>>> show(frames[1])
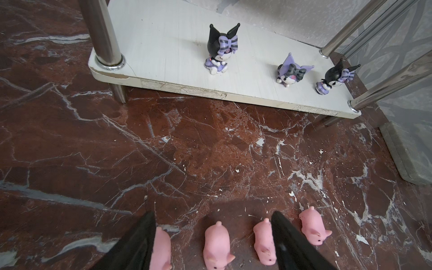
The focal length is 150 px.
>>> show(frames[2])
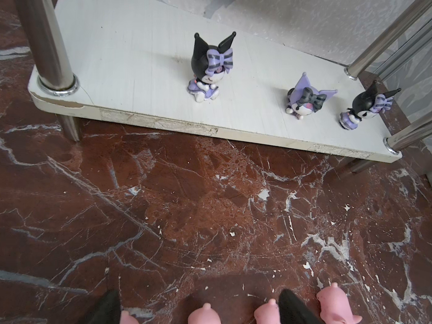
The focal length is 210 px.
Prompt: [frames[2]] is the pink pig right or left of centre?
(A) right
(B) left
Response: (A)

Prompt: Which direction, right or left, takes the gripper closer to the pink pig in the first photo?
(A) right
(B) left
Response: (A)

